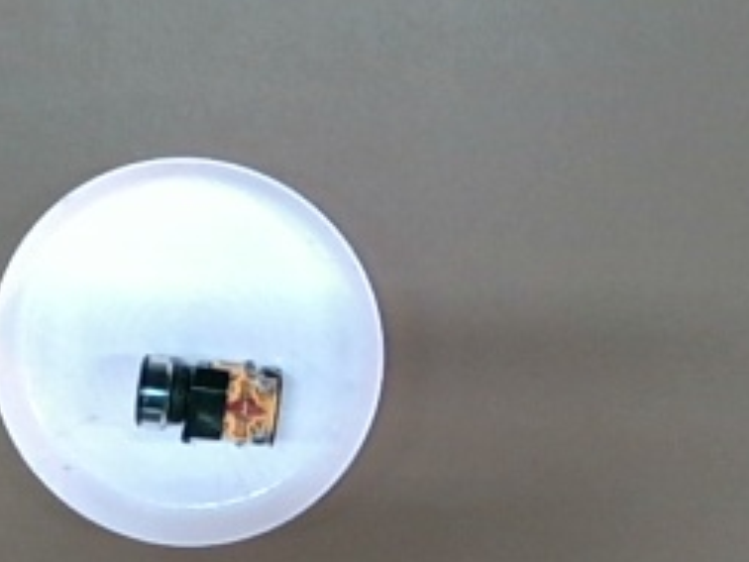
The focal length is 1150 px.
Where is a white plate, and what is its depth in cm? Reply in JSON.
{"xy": [194, 260], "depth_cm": 53.6}
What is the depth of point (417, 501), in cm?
56.9
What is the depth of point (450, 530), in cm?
57.2
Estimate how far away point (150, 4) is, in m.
0.518
